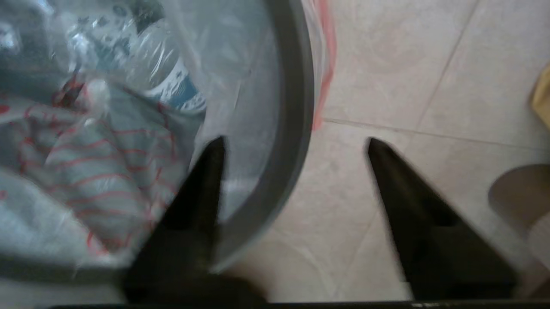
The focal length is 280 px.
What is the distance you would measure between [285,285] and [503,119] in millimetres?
559

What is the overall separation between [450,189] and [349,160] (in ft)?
0.763

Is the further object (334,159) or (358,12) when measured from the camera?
(334,159)

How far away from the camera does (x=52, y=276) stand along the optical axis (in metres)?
0.153

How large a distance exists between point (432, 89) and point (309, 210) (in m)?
0.299

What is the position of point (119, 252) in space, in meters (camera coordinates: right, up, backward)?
(-0.092, -0.058, -0.162)

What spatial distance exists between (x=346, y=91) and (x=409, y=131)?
13.8cm

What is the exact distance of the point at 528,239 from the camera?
484 mm

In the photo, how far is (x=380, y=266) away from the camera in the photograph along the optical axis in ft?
2.144

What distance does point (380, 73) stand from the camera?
403 millimetres

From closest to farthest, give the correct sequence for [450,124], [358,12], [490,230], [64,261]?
1. [64,261]
2. [358,12]
3. [450,124]
4. [490,230]

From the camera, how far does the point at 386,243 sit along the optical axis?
61.3 centimetres

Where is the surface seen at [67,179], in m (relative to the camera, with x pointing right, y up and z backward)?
(-0.150, -0.017, -0.197)

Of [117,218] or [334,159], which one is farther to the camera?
[334,159]

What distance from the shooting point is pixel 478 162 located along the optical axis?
0.508 meters

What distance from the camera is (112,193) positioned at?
0.204m

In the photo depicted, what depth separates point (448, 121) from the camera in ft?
1.491
